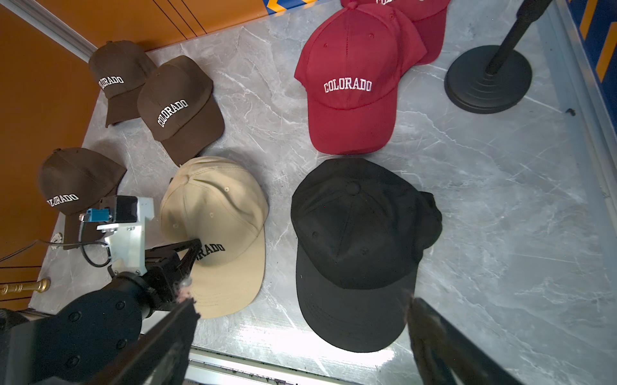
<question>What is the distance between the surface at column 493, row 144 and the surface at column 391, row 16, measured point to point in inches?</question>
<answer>9.6</answer>
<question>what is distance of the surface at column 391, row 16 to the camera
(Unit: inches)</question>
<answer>13.4</answer>
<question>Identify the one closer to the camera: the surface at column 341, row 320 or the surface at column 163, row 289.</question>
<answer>surface at column 163, row 289</answer>
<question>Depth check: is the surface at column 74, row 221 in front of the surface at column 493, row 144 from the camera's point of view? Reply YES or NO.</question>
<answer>NO</answer>
